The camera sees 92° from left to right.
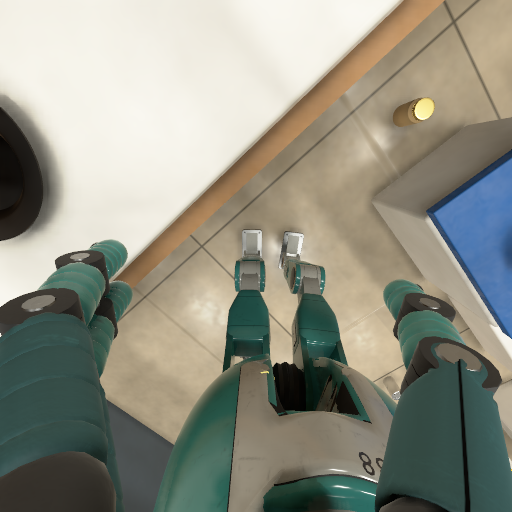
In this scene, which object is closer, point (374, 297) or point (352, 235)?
point (352, 235)

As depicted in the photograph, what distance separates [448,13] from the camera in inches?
35.83

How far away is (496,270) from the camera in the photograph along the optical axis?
77.7 centimetres

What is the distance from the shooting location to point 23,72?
0.267 meters

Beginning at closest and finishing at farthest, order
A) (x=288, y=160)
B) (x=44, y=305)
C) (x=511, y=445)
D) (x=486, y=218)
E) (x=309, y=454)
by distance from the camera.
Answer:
(x=44, y=305)
(x=309, y=454)
(x=486, y=218)
(x=288, y=160)
(x=511, y=445)

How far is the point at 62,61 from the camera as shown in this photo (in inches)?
10.37

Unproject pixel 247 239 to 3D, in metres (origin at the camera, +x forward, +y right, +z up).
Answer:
(1.195, -0.041, 0.080)

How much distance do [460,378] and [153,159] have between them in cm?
32.9

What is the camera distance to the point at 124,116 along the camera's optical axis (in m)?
0.281

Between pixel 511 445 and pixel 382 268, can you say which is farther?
pixel 511 445

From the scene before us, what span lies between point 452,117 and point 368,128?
346 millimetres

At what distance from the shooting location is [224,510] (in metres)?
0.219

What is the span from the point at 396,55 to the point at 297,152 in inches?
19.83

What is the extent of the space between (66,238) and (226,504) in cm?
35.7

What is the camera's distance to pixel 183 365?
1525 millimetres

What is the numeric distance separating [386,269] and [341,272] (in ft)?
0.761

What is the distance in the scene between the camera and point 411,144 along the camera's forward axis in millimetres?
1068

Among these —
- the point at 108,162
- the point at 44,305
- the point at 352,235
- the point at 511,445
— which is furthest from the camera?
the point at 511,445

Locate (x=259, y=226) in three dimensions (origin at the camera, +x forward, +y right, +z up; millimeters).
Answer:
(1205, 17, 145)

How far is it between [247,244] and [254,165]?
34.01 inches

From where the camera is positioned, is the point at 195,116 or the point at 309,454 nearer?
the point at 309,454

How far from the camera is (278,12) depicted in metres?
0.247

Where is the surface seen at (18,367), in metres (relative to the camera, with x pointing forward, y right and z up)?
(0.047, -0.046, -0.021)
